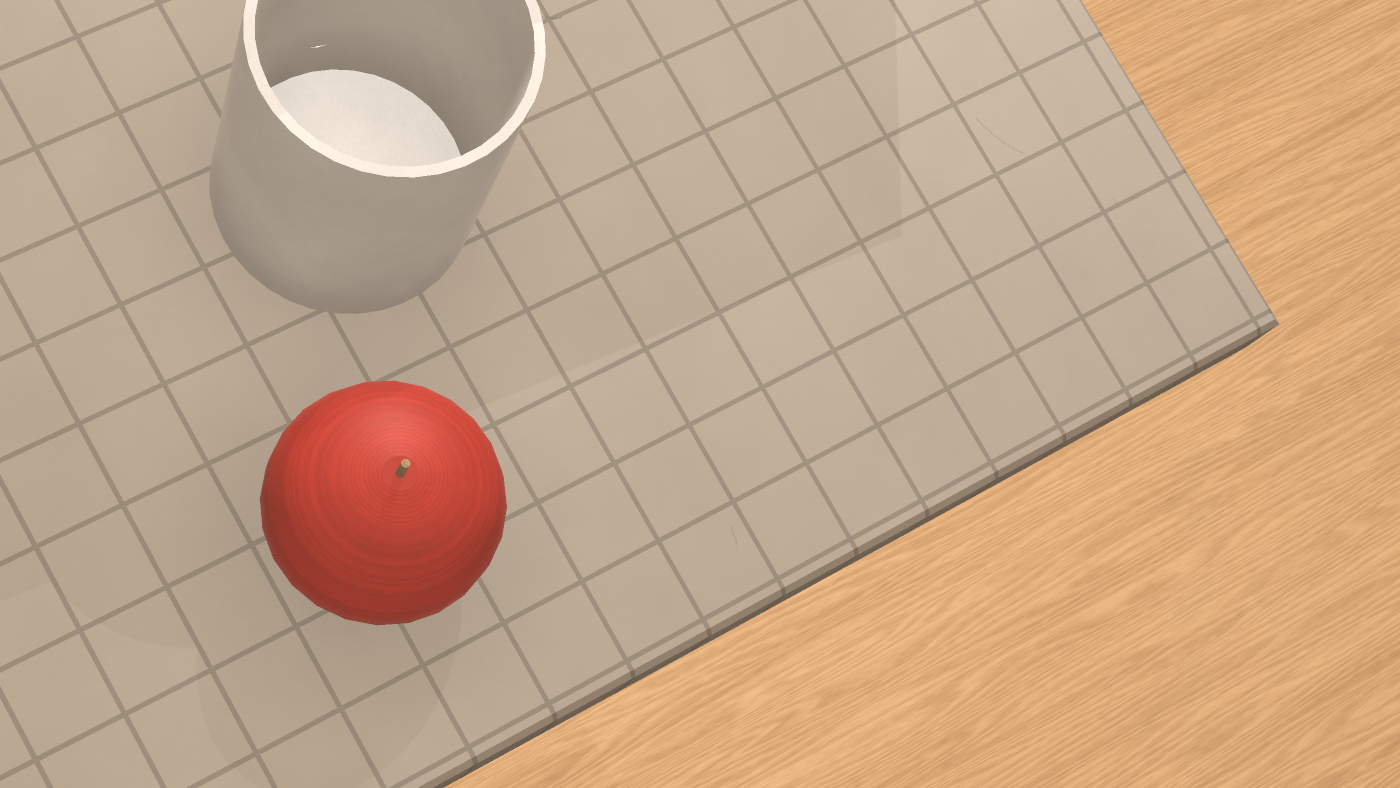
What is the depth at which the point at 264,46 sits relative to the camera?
77.4cm

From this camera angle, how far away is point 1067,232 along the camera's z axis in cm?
87.5

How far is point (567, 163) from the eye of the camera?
838 millimetres

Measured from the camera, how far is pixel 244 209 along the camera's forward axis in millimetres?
767

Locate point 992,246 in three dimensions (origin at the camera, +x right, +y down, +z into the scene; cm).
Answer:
(9.4, -4.8, 86.7)

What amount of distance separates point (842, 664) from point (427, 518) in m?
0.780

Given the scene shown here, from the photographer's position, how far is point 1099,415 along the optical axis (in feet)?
2.819

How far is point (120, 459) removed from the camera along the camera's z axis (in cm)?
77.6

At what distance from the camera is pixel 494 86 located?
30.45 inches

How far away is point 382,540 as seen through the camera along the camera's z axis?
727 mm

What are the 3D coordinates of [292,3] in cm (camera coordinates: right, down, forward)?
(-11.5, -11.1, 76.1)

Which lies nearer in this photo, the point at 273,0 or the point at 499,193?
the point at 273,0

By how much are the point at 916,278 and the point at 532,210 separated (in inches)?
4.93

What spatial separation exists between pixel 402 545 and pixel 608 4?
0.216 metres

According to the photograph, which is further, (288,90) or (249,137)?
(288,90)

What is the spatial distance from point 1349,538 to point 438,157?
0.907 metres

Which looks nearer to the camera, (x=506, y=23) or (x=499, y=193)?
(x=506, y=23)

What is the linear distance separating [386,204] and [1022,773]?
857 millimetres

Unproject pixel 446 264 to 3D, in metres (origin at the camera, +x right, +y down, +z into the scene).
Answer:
(-0.076, -0.039, 0.804)

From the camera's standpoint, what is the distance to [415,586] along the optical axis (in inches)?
28.95

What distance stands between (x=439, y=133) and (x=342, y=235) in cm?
9.2

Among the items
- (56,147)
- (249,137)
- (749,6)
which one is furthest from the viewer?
(749,6)

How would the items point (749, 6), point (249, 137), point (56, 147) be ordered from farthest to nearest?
point (749, 6) > point (56, 147) > point (249, 137)
